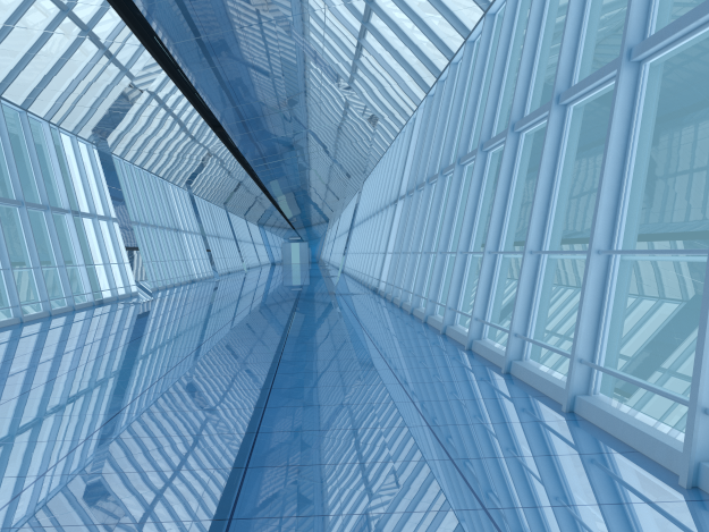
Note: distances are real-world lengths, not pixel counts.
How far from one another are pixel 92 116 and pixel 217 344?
34.7 ft

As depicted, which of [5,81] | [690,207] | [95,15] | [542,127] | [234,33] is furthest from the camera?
[690,207]

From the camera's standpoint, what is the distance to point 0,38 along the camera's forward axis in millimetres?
12632

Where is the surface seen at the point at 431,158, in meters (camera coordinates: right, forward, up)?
(1.47, 18.55, 1.99)

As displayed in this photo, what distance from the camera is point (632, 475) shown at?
4815mm

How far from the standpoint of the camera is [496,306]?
19.9 metres

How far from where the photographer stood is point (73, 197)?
1616 inches

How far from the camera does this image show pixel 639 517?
13.6 feet

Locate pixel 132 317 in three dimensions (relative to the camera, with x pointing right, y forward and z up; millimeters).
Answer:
(-4119, 18719, -897)

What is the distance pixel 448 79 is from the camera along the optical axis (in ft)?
60.9

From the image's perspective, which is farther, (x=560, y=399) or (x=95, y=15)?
(x=95, y=15)

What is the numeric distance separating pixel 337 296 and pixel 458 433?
59.3 feet

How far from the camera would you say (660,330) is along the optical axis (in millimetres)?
25492

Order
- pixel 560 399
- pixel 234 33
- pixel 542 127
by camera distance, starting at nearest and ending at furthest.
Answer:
pixel 560 399 < pixel 234 33 < pixel 542 127

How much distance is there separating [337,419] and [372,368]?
2689mm

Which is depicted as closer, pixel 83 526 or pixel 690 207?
pixel 83 526

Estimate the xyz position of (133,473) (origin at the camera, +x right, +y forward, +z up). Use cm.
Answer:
(-109, 519, -97)

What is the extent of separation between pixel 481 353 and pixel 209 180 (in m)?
30.7

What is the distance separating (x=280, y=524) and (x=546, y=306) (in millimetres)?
16917

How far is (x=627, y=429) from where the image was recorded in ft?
18.2

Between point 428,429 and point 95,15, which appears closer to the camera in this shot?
point 428,429

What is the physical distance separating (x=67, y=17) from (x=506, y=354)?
236 inches

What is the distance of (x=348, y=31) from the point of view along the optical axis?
1347 cm
